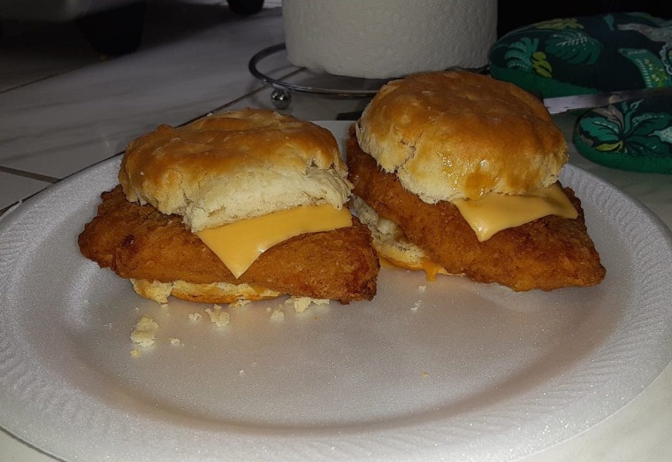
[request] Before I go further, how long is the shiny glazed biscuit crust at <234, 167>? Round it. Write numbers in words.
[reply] nine centimetres
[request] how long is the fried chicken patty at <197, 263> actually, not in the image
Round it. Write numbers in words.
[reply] eleven centimetres
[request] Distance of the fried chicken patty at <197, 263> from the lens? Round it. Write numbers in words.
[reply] thirty-nine centimetres
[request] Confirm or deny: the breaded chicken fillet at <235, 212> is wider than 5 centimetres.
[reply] yes
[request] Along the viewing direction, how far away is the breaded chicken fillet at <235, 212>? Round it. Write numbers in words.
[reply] thirty-nine centimetres
